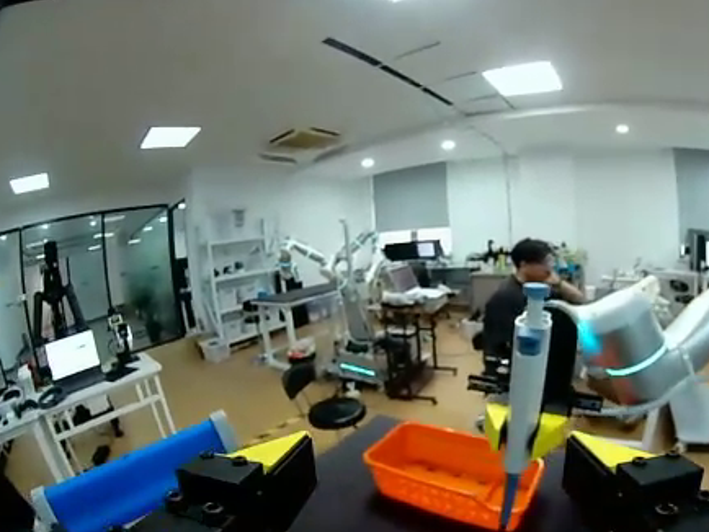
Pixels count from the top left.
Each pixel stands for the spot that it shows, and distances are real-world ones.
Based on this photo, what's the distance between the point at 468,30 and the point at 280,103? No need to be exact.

Close to 1.8 metres.

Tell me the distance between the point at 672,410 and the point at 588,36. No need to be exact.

About 2.6 metres apart.

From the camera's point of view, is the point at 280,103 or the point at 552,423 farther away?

My answer is the point at 280,103.

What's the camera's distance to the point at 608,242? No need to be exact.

The depth is 4.0 metres.

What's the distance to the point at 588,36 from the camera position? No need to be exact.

Approximately 1.6 metres.

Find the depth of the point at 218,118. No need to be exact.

That's 3.1 metres.

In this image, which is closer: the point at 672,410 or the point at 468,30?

The closer one is the point at 672,410.

